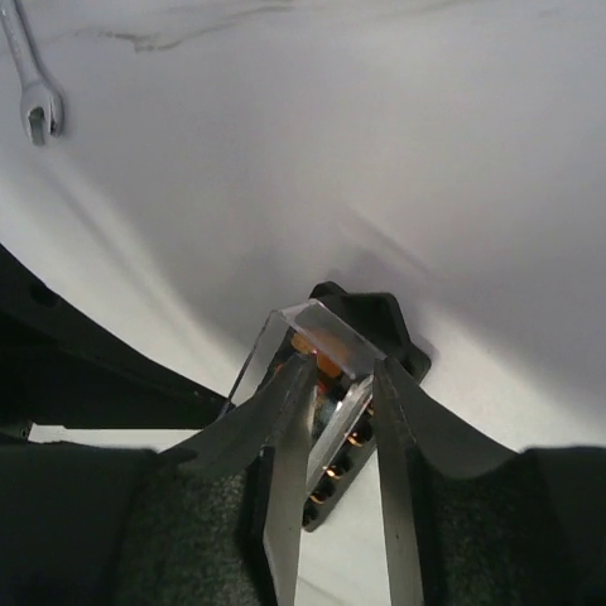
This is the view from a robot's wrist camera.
**How far is it, along the gripper's heading, from the fingertips to the small wrench?**
Still 0.177 metres.

**is the gripper right of the small wrench**
Yes.

